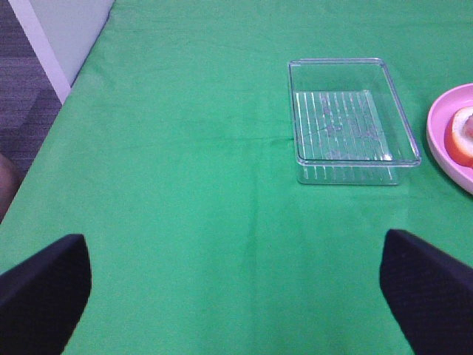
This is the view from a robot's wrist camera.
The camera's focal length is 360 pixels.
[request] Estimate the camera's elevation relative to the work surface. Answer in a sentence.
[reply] It's 0.359 meters up.
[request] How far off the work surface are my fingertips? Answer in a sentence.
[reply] The tips are 0.246 meters up.
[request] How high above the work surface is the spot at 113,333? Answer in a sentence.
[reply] It's 0.000 meters up.
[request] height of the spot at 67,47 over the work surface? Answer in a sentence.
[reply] Its height is 0.038 meters.
